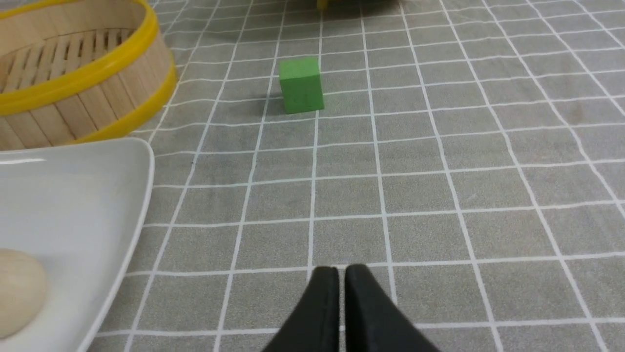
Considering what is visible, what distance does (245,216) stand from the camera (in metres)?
0.312

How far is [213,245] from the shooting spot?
296mm

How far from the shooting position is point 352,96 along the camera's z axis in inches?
16.20

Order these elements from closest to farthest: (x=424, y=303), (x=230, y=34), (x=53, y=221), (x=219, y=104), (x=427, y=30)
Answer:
(x=424, y=303)
(x=53, y=221)
(x=219, y=104)
(x=427, y=30)
(x=230, y=34)

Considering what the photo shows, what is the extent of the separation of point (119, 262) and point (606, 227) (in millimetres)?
295

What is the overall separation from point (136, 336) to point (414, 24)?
0.423 meters

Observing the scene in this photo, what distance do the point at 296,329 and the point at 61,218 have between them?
30.2 cm

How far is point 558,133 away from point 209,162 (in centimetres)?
27.2

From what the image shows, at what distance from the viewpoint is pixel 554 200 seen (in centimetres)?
28.7

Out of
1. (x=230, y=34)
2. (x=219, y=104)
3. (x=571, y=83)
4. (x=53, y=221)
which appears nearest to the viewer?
(x=53, y=221)

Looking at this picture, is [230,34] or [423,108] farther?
[230,34]

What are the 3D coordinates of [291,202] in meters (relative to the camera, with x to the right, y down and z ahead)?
(-0.022, 0.013, 0.317)

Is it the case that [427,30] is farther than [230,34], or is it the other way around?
[230,34]

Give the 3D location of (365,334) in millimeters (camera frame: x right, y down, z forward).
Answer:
(8, 28, 82)

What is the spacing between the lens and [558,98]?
14.48 inches

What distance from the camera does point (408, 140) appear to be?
13.81 inches

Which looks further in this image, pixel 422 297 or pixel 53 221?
pixel 53 221

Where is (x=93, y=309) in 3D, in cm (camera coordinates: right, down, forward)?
(-13.2, 7.2, 25.7)

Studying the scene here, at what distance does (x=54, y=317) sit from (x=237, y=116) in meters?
0.221

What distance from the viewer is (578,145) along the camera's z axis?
0.323m

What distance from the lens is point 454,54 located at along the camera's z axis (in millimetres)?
443

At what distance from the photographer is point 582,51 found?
0.416 meters

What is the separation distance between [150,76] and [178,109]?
0.128 ft
